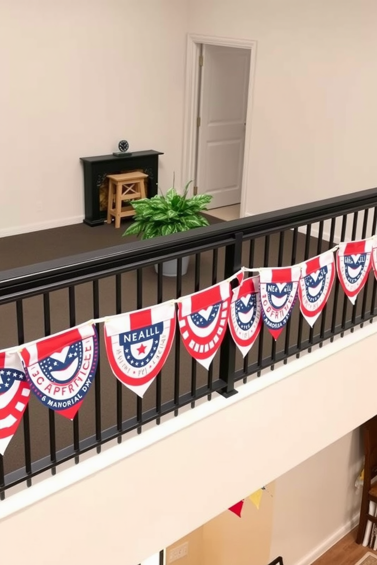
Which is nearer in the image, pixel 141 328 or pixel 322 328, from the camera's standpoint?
pixel 141 328

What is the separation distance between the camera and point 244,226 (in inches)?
107

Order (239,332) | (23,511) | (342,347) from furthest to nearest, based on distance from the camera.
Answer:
1. (342,347)
2. (239,332)
3. (23,511)

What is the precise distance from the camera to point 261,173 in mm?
6336

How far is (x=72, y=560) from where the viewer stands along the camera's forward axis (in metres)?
2.60

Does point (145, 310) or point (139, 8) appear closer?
point (145, 310)

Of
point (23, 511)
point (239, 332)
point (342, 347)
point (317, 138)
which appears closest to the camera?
point (23, 511)

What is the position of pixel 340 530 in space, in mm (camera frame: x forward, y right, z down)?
(7277, 1688, 2757)

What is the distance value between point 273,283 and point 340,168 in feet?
10.2

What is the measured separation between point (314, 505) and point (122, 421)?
4623 millimetres

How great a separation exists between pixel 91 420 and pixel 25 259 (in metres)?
2.67

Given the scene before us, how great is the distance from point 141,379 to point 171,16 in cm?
481

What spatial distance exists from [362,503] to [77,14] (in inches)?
222

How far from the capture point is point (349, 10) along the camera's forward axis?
5.24 meters

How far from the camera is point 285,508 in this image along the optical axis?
648cm

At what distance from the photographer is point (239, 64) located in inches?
276

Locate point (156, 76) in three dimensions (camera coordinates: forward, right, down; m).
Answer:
(6.43, -0.31, -2.03)

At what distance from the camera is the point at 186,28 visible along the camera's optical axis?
6504 millimetres

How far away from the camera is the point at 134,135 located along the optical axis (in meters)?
6.48

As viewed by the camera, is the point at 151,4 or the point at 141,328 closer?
the point at 141,328

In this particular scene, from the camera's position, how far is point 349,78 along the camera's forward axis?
5402 millimetres

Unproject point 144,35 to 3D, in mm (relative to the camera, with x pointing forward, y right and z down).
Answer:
(6184, -411, -2339)

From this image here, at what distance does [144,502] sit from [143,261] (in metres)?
1.07
